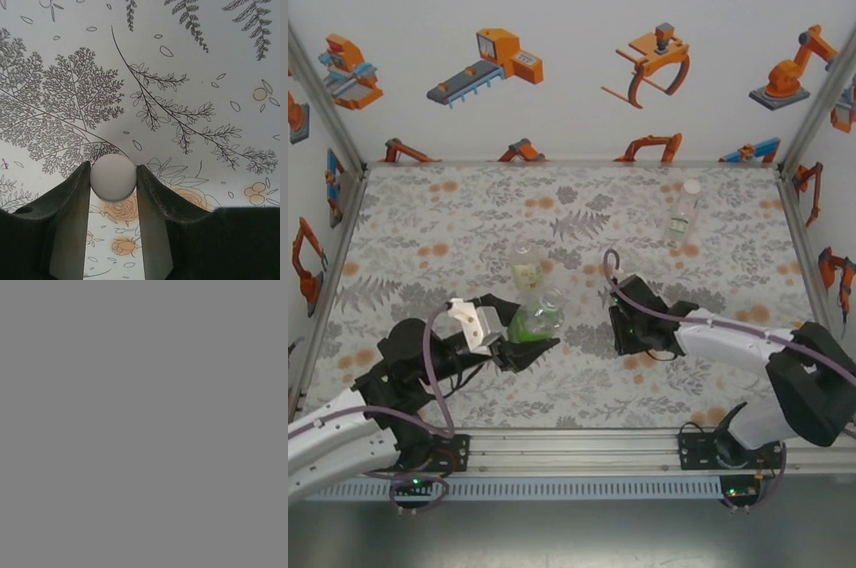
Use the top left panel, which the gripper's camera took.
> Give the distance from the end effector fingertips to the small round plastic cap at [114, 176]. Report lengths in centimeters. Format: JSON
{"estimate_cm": 1.5}
